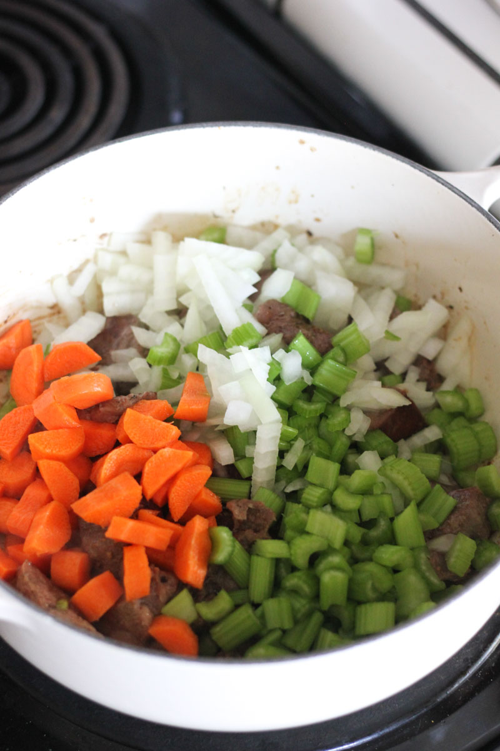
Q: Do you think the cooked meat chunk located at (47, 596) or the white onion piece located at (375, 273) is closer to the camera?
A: The cooked meat chunk
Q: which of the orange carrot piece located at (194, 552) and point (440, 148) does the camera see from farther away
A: Point (440, 148)
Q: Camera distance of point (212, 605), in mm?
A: 414 millimeters
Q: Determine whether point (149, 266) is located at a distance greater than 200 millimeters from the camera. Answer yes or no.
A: Yes
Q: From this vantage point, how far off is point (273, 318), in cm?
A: 50.8 centimeters
